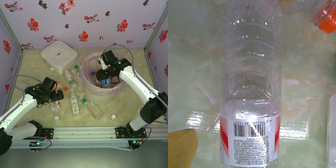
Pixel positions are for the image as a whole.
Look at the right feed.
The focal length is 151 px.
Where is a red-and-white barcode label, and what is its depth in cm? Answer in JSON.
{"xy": [249, 142], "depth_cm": 13.5}
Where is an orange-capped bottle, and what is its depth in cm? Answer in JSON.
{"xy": [331, 15], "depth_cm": 15.9}
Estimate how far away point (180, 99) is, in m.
0.178
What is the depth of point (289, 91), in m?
0.201
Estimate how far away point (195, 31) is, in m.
0.171
